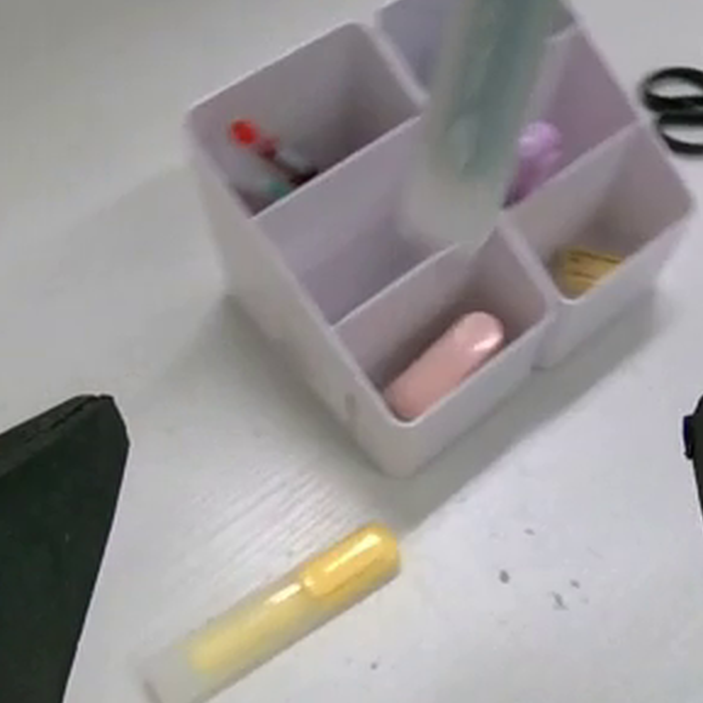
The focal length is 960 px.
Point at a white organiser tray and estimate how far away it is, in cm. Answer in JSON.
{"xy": [295, 288], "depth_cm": 38.6}
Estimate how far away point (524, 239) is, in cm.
46.1
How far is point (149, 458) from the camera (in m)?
0.450
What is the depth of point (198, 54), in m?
0.576
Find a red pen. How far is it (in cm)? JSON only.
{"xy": [273, 152], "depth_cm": 41.1}
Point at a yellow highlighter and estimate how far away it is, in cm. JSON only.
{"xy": [271, 619], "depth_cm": 40.9}
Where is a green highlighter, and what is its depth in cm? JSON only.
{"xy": [497, 45], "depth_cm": 20.8}
